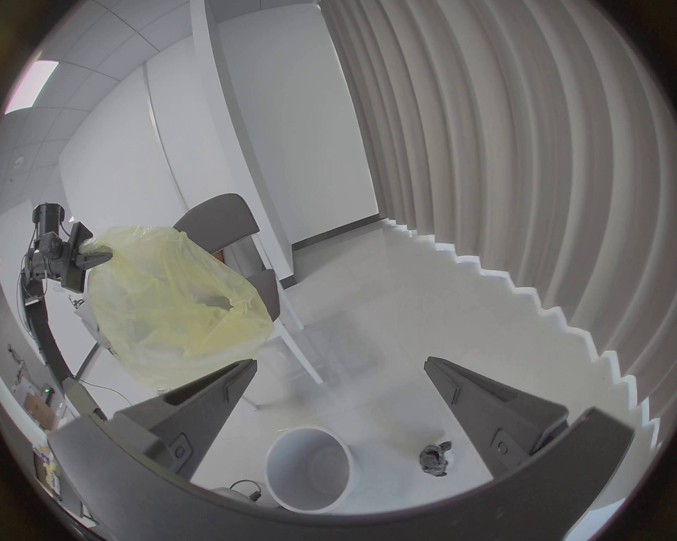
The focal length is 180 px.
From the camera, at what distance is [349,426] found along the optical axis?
53.6 centimetres

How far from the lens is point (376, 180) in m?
1.915

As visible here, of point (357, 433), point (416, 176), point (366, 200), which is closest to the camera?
point (357, 433)

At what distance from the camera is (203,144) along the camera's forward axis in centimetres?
133.0

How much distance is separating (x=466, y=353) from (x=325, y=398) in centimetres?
61.2

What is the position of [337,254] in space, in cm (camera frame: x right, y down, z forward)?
(-0.9, -15.5, 172.0)

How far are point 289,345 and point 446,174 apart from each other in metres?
1.333

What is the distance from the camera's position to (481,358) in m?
0.580

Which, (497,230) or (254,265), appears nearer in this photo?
(497,230)

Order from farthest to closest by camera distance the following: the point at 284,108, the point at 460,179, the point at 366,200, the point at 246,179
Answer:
the point at 366,200, the point at 284,108, the point at 246,179, the point at 460,179

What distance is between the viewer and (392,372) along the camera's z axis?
0.674m

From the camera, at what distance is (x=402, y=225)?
6.192ft

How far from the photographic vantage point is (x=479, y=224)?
93.0 cm

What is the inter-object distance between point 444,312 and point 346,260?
3.021ft

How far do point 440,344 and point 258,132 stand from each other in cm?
223.8

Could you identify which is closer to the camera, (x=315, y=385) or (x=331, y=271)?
(x=315, y=385)

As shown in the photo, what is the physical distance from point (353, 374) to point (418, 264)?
0.875 metres

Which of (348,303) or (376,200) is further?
(376,200)

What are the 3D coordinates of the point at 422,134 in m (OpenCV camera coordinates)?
(0.584, -0.956, 1.021)

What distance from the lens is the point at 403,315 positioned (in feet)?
3.005

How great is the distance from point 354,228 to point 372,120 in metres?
1.180

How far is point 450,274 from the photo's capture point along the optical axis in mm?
1053

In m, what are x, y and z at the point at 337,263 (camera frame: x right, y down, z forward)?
(-0.011, -0.069, 1.582)
